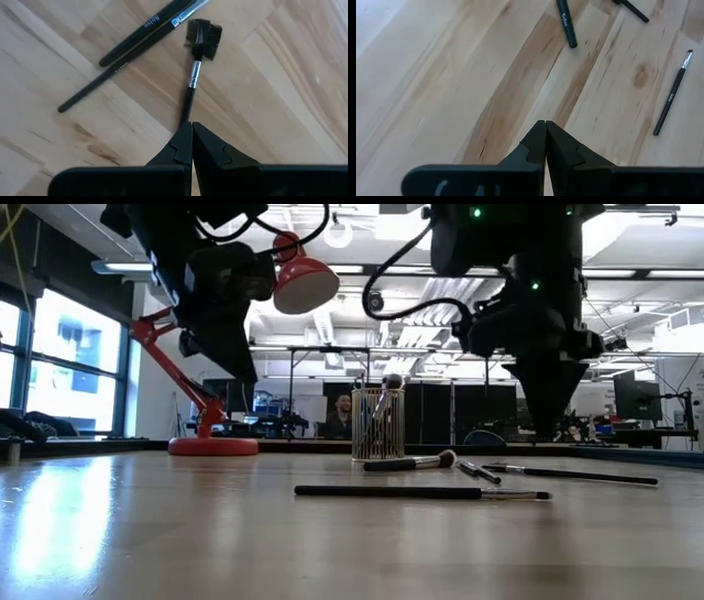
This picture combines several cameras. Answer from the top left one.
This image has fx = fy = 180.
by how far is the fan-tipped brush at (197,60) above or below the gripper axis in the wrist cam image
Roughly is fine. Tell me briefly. Should be 35 millimeters up.
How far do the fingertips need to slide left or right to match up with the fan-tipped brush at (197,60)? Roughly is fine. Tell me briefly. Approximately 5 millimeters right.
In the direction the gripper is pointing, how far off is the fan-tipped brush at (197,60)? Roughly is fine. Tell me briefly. About 41 millimeters.
